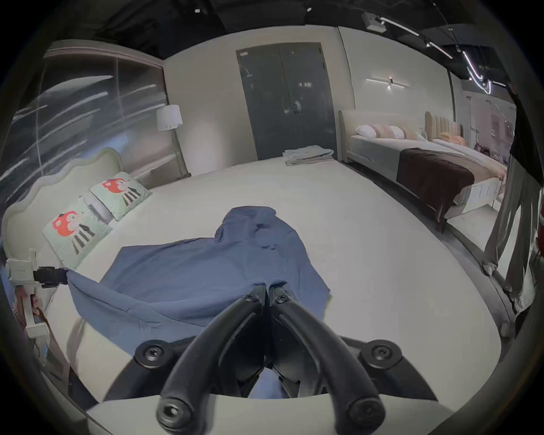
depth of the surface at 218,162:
2.68m.
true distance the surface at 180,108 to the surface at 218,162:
1.27m.
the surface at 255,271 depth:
0.30m.
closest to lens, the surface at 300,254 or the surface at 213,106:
The surface at 300,254.
